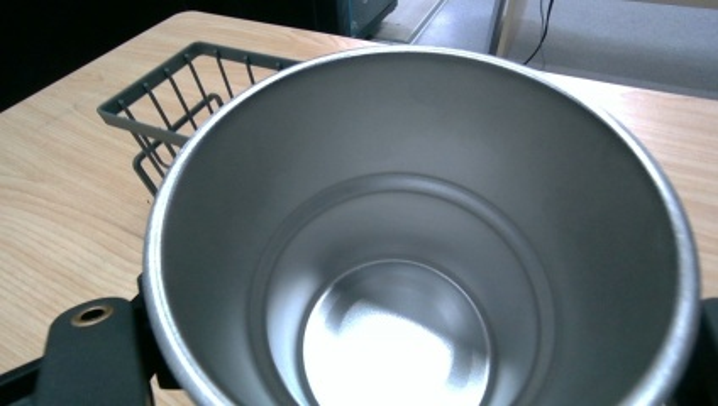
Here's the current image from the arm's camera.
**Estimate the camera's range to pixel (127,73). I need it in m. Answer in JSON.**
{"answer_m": 0.455}

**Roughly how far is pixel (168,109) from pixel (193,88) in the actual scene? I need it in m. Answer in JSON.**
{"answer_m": 0.040}

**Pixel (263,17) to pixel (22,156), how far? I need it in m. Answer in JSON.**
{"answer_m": 0.927}

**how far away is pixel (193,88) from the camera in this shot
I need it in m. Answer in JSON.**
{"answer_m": 0.421}

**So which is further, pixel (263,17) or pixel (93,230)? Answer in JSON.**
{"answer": "pixel (263,17)"}

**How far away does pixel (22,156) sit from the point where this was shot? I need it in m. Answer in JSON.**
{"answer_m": 0.361}

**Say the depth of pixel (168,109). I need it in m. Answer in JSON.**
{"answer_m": 0.400}

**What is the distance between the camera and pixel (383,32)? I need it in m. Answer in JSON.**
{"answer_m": 1.881}

